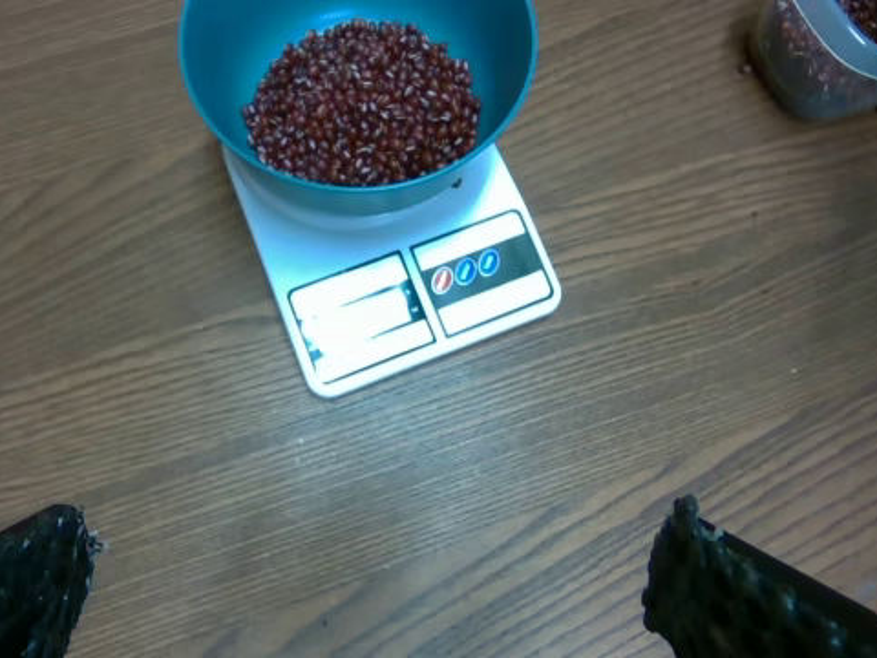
- Could you estimate how far the blue bowl seen at <238, 33> is from the fingertips of the gripper?
- That's about 29.7 cm.
- Tell me how far the end effector's fingertips are from the white scale seen at <404, 284>.
- approx 24.3 cm
